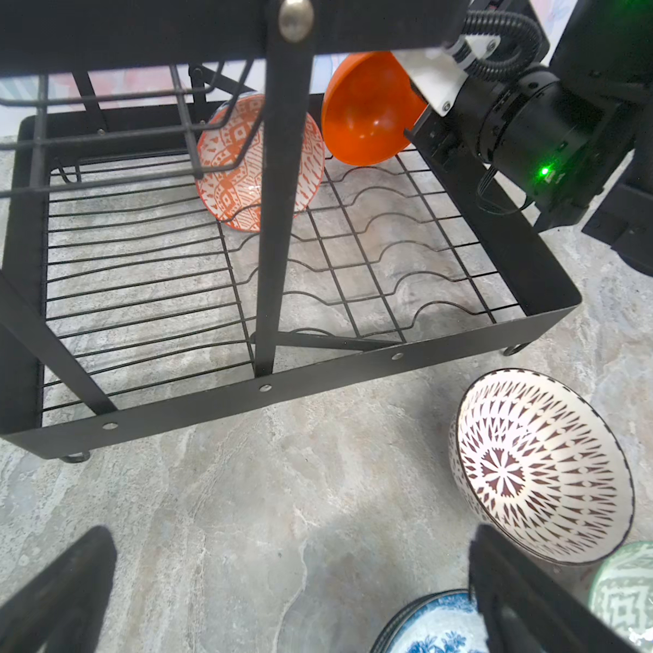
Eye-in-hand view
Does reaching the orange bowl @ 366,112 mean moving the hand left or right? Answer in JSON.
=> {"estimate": "right"}
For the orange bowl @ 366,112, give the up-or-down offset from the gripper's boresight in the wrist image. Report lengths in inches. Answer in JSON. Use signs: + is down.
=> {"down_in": -4.3}
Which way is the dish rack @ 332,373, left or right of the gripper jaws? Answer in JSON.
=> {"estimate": "right"}
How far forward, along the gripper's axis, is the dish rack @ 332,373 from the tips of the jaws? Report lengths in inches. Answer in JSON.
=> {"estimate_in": 5.7}
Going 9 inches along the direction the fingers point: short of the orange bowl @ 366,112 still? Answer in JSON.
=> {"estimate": true}
